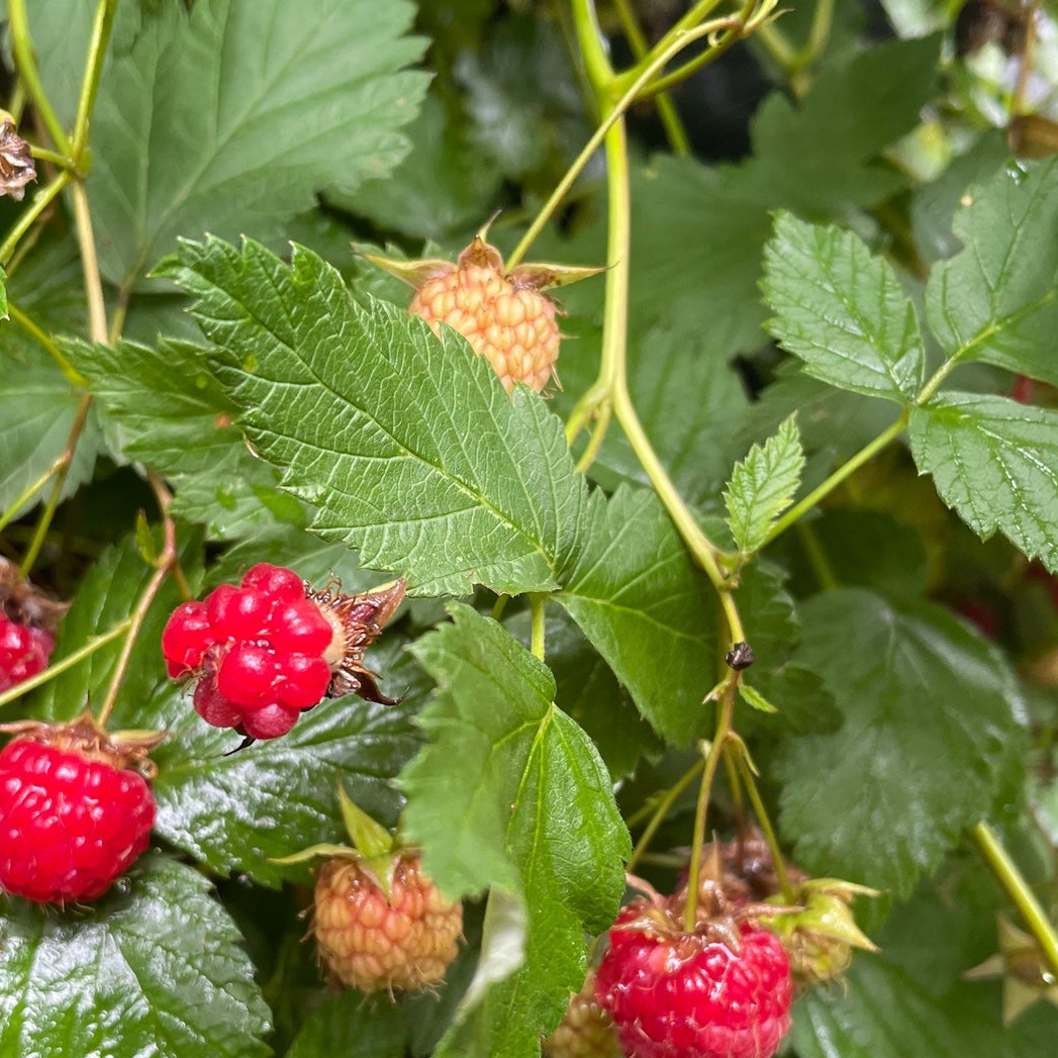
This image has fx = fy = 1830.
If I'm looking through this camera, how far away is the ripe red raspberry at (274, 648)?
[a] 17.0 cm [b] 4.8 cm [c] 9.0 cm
[a] 17.0 cm

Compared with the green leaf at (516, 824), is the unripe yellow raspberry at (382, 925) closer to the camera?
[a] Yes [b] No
[b] No

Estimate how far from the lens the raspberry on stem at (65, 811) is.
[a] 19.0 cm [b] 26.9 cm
[a] 19.0 cm

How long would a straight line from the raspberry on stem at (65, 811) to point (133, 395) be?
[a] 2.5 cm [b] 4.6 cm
[b] 4.6 cm

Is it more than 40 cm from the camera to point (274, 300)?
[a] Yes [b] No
[b] No

